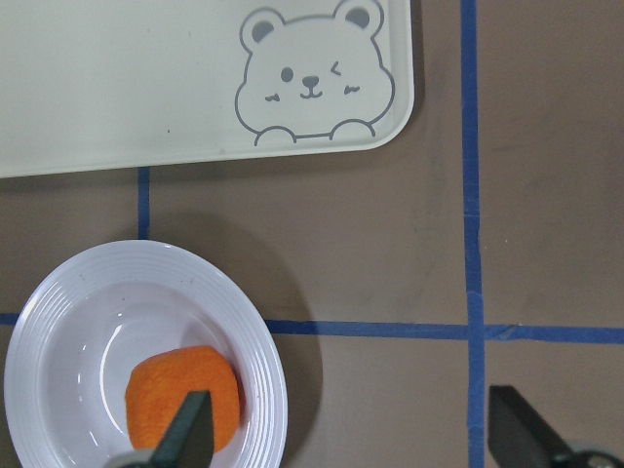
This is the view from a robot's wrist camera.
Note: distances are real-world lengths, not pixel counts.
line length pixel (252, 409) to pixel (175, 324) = 84 mm
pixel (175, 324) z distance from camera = 334 mm
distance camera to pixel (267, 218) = 329 mm
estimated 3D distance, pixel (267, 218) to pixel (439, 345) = 147 mm
